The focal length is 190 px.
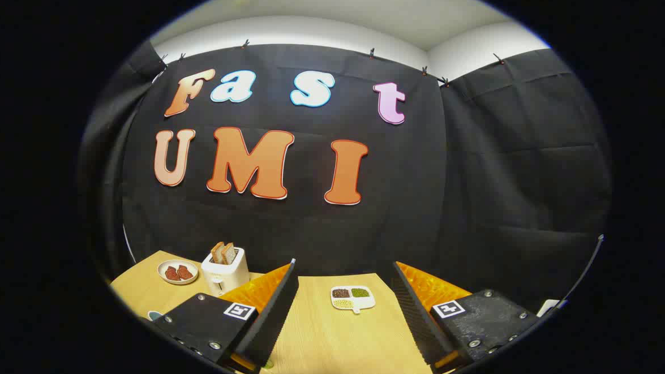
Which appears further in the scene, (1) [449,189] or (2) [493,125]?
(1) [449,189]

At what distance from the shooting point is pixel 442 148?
876 millimetres

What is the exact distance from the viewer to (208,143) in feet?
2.250

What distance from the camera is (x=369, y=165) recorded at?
31.57 inches

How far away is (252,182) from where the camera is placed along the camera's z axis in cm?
71.2

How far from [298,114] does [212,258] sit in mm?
742

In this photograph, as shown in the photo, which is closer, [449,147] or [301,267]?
[301,267]

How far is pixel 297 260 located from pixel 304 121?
69.0 centimetres

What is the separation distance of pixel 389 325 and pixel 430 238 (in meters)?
0.591

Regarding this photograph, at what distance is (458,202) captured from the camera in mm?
789

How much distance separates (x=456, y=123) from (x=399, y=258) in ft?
3.010

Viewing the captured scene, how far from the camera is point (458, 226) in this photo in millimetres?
764

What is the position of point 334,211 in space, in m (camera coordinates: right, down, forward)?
(0.006, 0.116, 0.768)

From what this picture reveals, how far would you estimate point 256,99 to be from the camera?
72.5 cm

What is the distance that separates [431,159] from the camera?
85.8cm

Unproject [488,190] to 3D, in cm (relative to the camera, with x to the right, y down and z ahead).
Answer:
(70.9, 1.4, 62.8)
